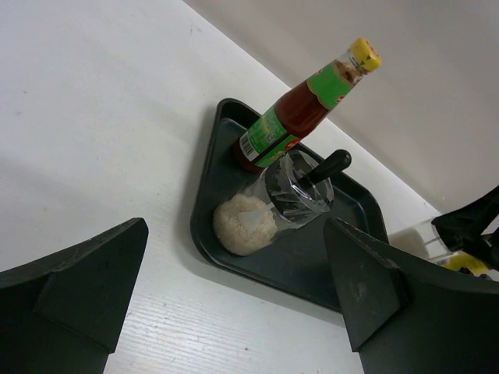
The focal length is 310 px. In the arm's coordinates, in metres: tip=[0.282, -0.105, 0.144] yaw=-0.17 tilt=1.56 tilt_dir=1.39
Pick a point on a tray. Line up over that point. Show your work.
Tray: pixel (312, 265)
Going straight down, the gripper lands at: (128, 297)
Error right in the image ≈ 0.215 m
Error up in the image ≈ 0.086 m
Image right, in the arm's axes = (cos(yaw), sin(yaw)) = (cos(-0.17), sin(-0.17)) = (0.986, -0.169)
Image up, in the arm's axes = (-sin(yaw), cos(yaw)) = (0.169, 0.986)
Move = error right · image right + error up · image up = 0.215 · (0.986, -0.169) + 0.086 · (0.169, 0.986) = (0.227, 0.048) m
Goal = tip + move = (0.282, -0.105) + (0.227, 0.048) = (0.509, -0.057) m
Length of the move = √(0.227² + 0.048²) = 0.232 m
Lined up before the move (within 0.02 m)? 0.232 ≥ 0.02, so no
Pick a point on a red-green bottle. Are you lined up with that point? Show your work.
Red-green bottle: pixel (301, 117)
Going straight down, the gripper lands at: (128, 297)
Error right in the image ≈ 0.098 m
Error up in the image ≈ 0.181 m
Image right, in the arm's axes = (cos(yaw), sin(yaw)) = (cos(-0.17), sin(-0.17)) = (0.986, -0.169)
Image up, in the arm's axes = (-sin(yaw), cos(yaw)) = (0.169, 0.986)
Move = error right · image right + error up · image up = 0.098 · (0.986, -0.169) + 0.181 · (0.169, 0.986) = (0.127, 0.162) m
Goal = tip + move = (0.282, -0.105) + (0.127, 0.162) = (0.409, 0.057) m
Length of the move = √(0.127² + 0.162²) = 0.206 m
Lined up (within 0.02 m)? 0.206 ≥ 0.02, so no
